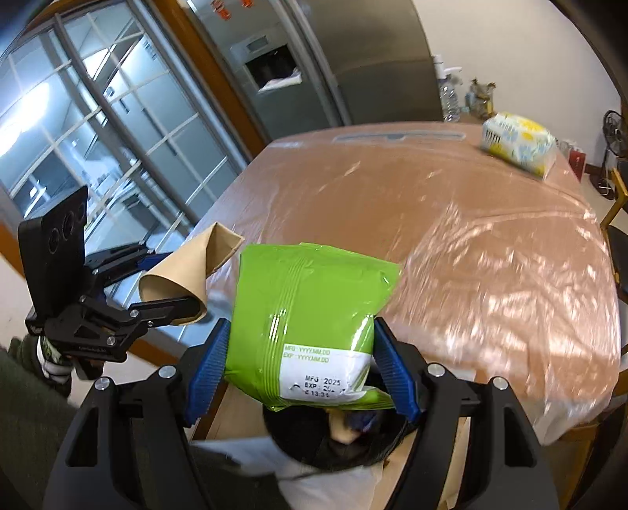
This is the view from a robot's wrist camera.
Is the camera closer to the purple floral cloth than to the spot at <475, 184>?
Purple floral cloth not found
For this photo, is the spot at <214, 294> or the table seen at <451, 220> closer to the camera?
table seen at <451, 220>
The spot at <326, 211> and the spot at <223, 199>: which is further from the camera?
spot at <223, 199>
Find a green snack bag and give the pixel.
<310, 310>
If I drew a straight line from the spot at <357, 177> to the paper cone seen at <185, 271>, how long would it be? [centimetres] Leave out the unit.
29.5
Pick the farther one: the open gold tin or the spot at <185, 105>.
Not found
